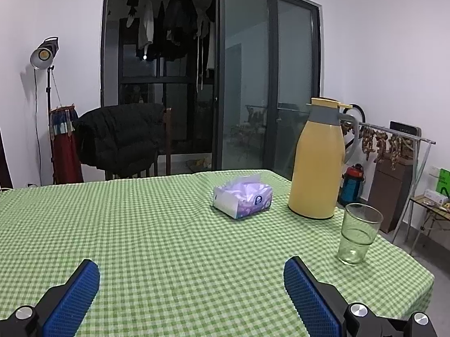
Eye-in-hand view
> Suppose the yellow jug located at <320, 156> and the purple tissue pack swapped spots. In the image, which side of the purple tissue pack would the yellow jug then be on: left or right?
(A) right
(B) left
(B)
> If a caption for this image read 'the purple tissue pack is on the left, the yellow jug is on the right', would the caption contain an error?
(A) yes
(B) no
(B)
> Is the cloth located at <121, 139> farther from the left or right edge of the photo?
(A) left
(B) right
(B)
